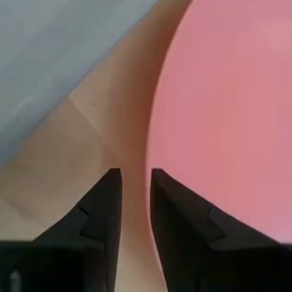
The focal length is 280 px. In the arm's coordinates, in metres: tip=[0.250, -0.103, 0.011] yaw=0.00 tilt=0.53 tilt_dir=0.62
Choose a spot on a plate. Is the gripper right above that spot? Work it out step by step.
Plate: at (275, 108)
Spot straight below the gripper: (105, 170)
Offset right in the image ≈ 0.098 m
Offset up in the image ≈ 0.031 m
Image right, in the arm's axes = (cos(yaw), sin(yaw)) = (cos(0.00), sin(0.00)) = (1.000, 0.000)
Image up, in the arm's axes = (-sin(yaw), cos(yaw)) = (0.000, 1.000)
Move = offset right · image right + offset up · image up = 0.098 · (1.000, 0.000) + 0.031 · (0.000, 1.000) = (0.098, 0.031) m
New position = tip + move = (0.250, -0.103) + (0.098, 0.031) = (0.348, -0.072) m
Length of the move = √(0.098² + 0.031²) = 0.103 m
Lined up (within 0.02 m)? 0.103 ≥ 0.02, so no
